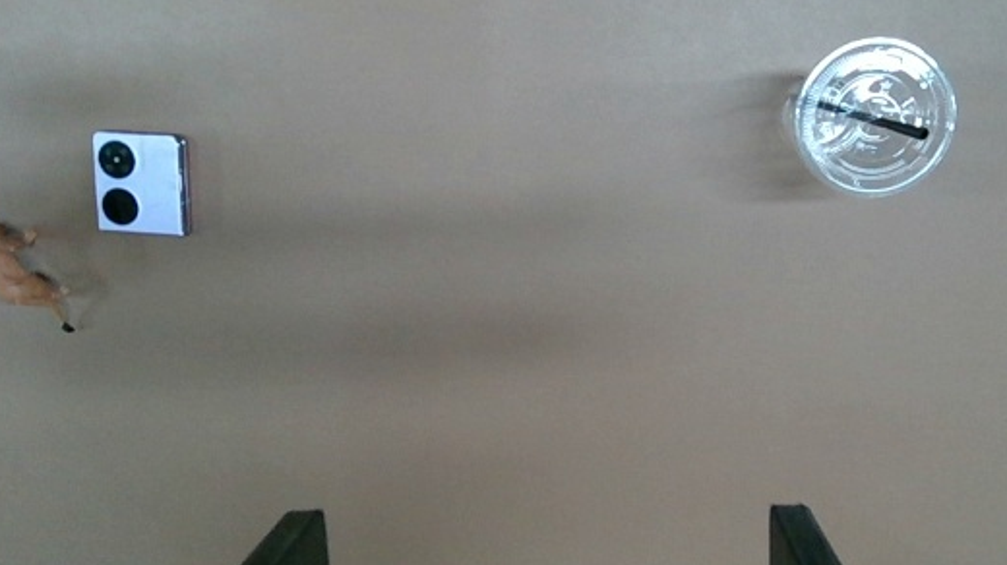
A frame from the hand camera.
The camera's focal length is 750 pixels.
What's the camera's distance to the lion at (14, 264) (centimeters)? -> ~63.9 cm.
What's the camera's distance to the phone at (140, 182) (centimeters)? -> ~62.1 cm.
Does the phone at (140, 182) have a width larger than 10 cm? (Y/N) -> N.
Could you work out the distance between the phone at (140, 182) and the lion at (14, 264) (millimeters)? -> ~140 mm.
